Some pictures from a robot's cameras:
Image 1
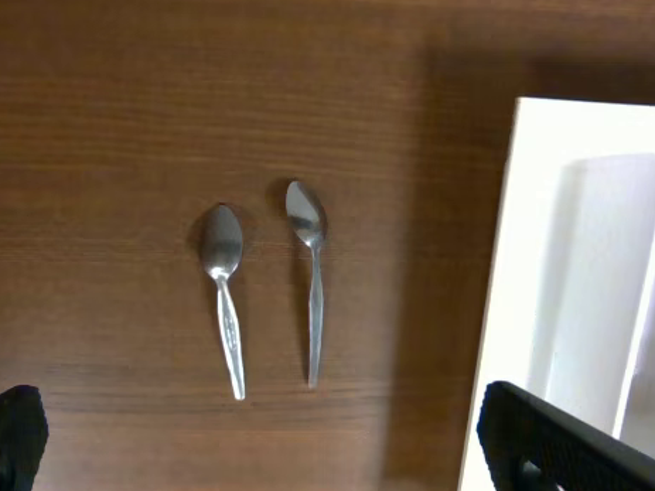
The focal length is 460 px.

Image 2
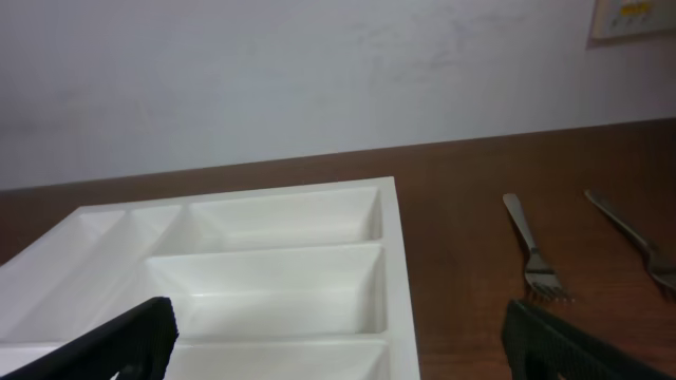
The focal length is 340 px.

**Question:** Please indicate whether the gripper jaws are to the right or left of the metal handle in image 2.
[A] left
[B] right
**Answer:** A

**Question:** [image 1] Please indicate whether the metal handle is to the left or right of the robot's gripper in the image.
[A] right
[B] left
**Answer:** B

